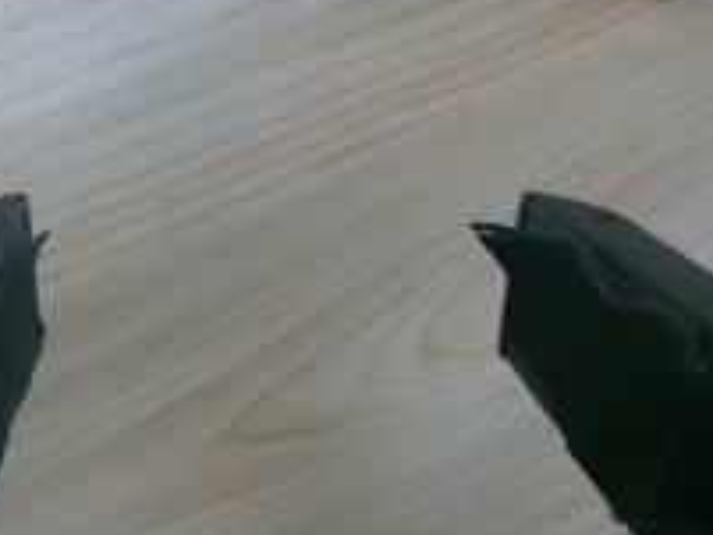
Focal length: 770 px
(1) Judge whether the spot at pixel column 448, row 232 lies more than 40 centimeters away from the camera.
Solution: no
